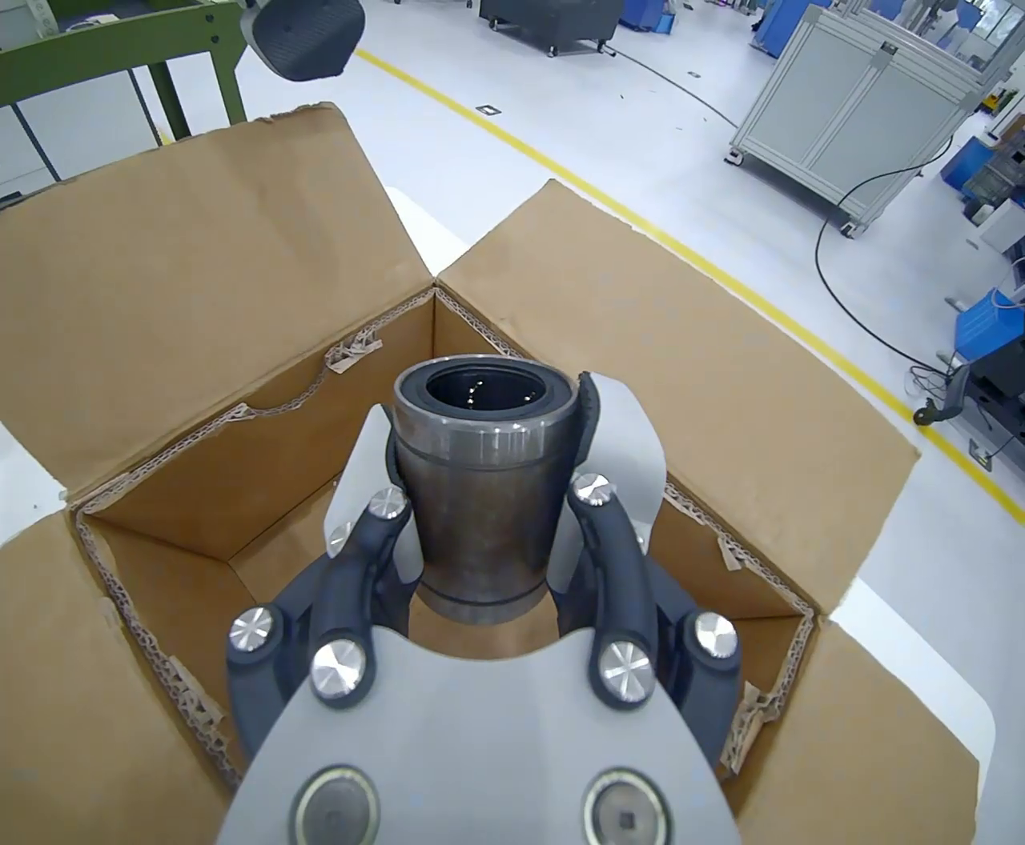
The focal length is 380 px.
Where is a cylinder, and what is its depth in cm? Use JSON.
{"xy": [485, 430], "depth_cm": 8.4}
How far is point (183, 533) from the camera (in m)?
0.226
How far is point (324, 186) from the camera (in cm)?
21.7
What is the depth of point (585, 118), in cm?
235.0
